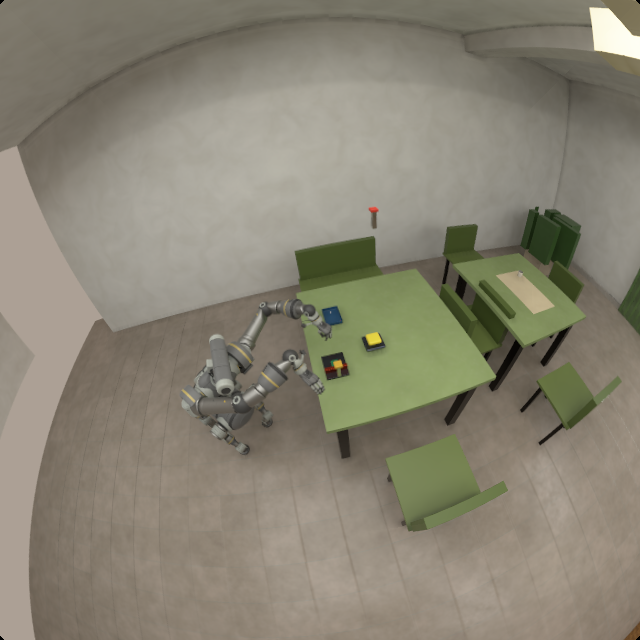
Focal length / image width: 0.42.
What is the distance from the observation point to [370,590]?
1.120 m

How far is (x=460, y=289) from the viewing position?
2342 millimetres

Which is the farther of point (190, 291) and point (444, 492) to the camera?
point (190, 291)

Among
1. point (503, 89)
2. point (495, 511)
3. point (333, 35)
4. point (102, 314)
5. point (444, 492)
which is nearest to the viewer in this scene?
point (444, 492)

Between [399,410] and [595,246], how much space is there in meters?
4.564

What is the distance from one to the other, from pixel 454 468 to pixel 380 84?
11.208 feet

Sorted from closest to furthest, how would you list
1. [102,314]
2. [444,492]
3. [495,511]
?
[444,492] < [495,511] < [102,314]

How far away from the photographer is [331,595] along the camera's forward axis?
112.2cm

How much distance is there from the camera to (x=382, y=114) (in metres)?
2.261

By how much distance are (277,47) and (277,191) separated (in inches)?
63.38

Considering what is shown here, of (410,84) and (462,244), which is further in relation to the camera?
(462,244)

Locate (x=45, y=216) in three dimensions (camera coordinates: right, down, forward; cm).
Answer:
(-348.3, -131.3, 197.5)

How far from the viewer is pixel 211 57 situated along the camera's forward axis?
60.99 inches

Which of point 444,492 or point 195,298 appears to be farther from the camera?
point 195,298

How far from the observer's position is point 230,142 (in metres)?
2.221

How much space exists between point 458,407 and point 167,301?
141.38 inches

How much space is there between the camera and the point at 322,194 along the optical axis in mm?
2814

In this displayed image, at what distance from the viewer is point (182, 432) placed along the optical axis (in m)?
2.162

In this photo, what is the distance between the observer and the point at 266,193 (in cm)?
268.4

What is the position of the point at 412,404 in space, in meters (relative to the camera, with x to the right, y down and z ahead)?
(0.508, 0.464, 1.380)

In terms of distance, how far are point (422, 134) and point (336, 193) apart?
4.182 ft

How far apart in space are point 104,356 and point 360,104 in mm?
4578

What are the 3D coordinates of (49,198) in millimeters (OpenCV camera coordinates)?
(-3303, -1484, 1867)
